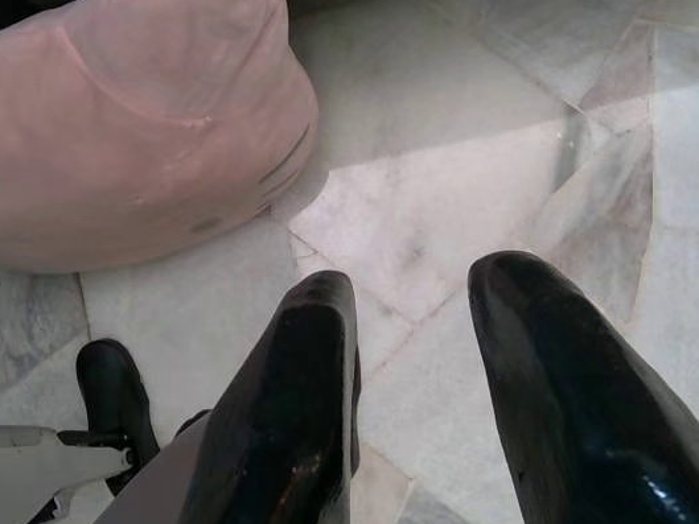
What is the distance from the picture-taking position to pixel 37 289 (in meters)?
0.657

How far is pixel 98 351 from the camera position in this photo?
61.7 cm

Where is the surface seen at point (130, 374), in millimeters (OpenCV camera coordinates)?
(-263, 133, 626)

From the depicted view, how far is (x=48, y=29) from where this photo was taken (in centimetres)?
33.5

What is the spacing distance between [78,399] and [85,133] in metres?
0.428

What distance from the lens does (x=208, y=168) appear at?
42.9cm

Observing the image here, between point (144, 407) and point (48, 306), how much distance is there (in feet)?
0.593

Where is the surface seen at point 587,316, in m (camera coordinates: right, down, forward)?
(0.032, 0.007, 0.072)

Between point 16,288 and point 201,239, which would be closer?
point 201,239

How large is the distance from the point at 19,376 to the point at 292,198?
418 millimetres

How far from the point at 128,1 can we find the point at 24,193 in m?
0.165

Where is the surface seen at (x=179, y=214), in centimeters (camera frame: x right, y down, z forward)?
(-15.5, -4.4, 47.4)

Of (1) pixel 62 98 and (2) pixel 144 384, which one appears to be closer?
(1) pixel 62 98

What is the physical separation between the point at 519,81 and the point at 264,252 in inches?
15.07

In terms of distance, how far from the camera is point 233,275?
0.657m

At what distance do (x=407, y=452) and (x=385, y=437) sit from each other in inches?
1.25

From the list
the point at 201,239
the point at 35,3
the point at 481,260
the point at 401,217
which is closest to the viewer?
the point at 481,260

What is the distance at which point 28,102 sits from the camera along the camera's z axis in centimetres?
34.6

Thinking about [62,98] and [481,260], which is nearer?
[481,260]

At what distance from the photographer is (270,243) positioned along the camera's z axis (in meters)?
0.657

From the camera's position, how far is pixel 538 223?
2.162 feet

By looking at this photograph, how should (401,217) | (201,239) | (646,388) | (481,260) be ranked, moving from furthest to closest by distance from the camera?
(401,217)
(201,239)
(481,260)
(646,388)

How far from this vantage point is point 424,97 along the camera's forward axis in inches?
25.85
